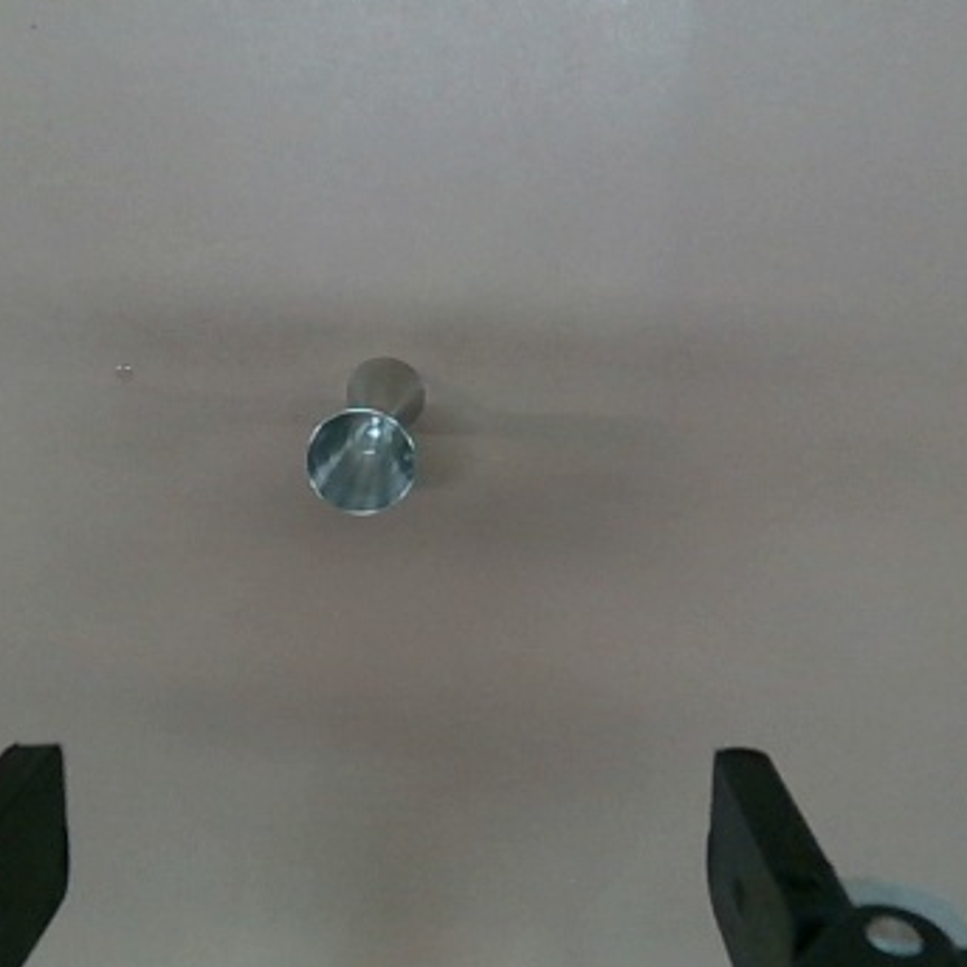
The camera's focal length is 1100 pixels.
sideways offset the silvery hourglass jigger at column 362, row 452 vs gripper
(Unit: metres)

0.034 m to the left.

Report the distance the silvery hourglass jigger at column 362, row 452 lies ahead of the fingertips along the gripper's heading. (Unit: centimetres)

31.0 cm.

